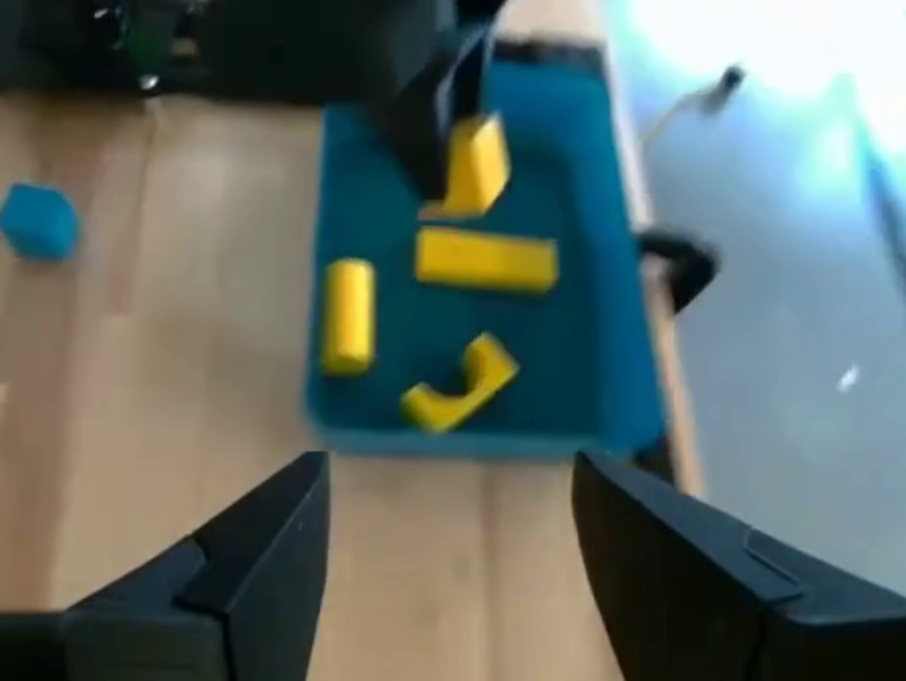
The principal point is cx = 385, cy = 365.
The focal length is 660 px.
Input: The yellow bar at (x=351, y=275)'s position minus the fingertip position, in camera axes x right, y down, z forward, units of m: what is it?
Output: (-0.037, -0.071, 0.277)
